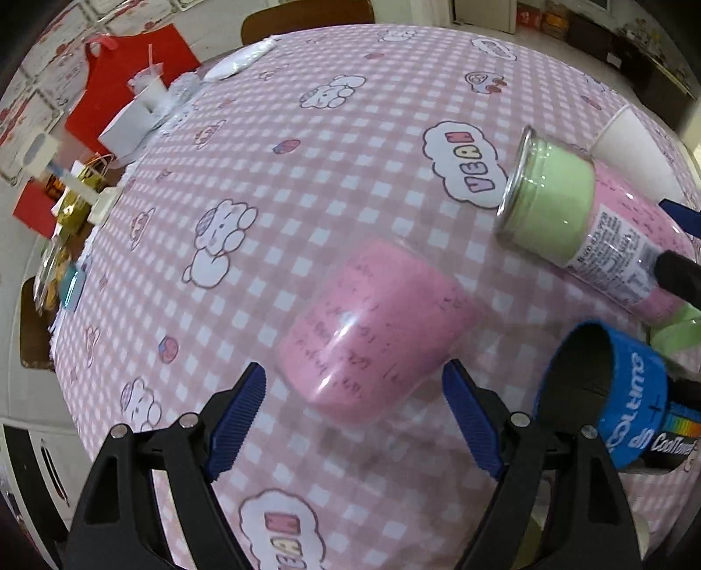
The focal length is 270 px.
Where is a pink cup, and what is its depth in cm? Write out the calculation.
Location: (385, 319)
Opposite edges: (318, 410), (428, 264)
Apparent size = √((428 - 318)² + (410 - 264)²) = 183 px
Actual size ≈ 7.2 cm
Depth = focal length · actual size / apparent size = 270 · 7.2 / 183 = 10.6 cm
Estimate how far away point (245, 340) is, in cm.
15.9
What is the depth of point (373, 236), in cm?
16.4
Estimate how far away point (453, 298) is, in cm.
10.2
